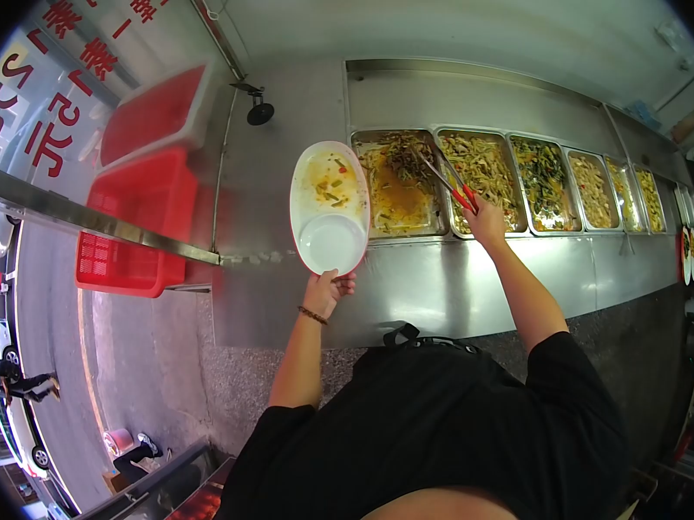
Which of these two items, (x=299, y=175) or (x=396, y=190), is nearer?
(x=299, y=175)

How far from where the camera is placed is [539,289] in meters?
0.380

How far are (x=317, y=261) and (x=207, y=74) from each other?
30.01 inches

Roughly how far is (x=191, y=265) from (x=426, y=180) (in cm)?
73.0

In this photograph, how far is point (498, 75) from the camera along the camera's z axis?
72.3cm

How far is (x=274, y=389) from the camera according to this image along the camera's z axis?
0.439 meters

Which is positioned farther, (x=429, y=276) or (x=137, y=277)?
(x=137, y=277)

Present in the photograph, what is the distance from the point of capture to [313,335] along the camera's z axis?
508mm

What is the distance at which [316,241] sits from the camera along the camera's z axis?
56.9 cm

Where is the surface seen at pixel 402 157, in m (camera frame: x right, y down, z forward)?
(0.160, -0.296, 0.716)

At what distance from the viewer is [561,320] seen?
33.0 cm

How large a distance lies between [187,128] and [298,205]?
1.391 feet

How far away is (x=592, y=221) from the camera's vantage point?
25.00 inches

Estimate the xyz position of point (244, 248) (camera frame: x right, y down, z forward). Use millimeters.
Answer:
(-277, -32, 688)

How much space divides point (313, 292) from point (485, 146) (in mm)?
690

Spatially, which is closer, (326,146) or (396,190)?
(326,146)

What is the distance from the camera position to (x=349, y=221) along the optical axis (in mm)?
571

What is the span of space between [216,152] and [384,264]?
63.3 cm

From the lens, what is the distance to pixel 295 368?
1.521 feet

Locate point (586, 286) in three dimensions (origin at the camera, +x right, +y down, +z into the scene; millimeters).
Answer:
(756, 80, 584)

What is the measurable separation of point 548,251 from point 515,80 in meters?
0.712
